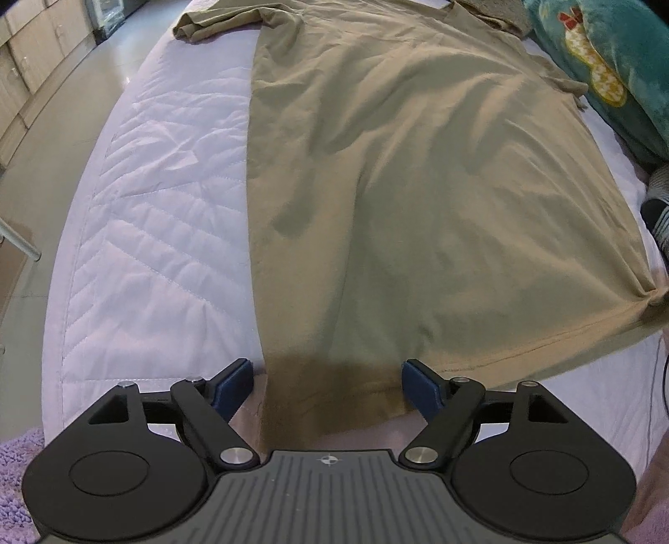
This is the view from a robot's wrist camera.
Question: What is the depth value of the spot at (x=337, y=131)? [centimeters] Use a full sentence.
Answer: Seen from the camera, the spot at (x=337, y=131) lies at a depth of 20.4 centimeters.

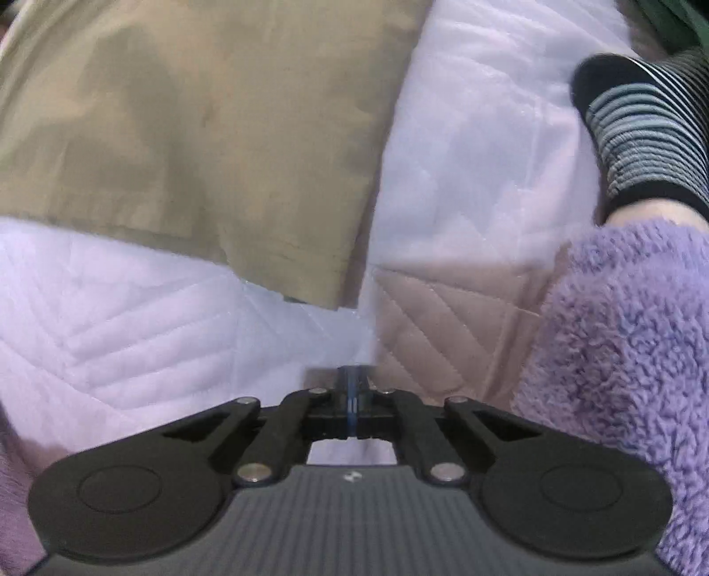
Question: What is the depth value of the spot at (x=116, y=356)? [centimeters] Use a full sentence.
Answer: Seen from the camera, the spot at (x=116, y=356) lies at a depth of 15.0 centimeters.

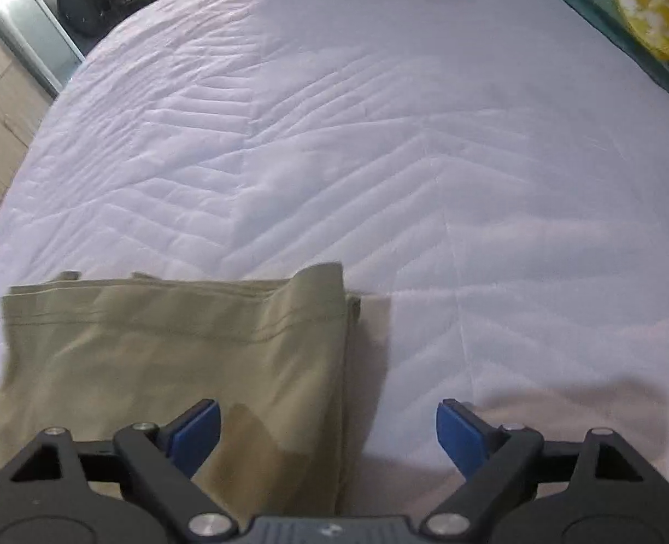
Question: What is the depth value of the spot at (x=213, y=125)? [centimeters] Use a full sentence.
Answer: Seen from the camera, the spot at (x=213, y=125) lies at a depth of 31.8 centimeters.

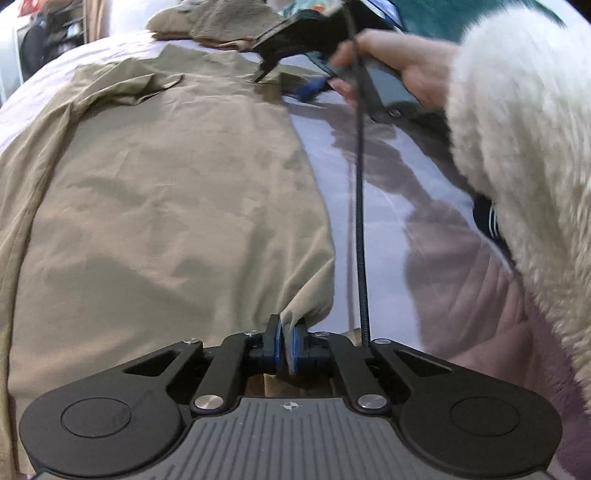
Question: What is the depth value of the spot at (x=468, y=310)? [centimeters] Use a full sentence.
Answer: Seen from the camera, the spot at (x=468, y=310) lies at a depth of 20.5 centimeters.

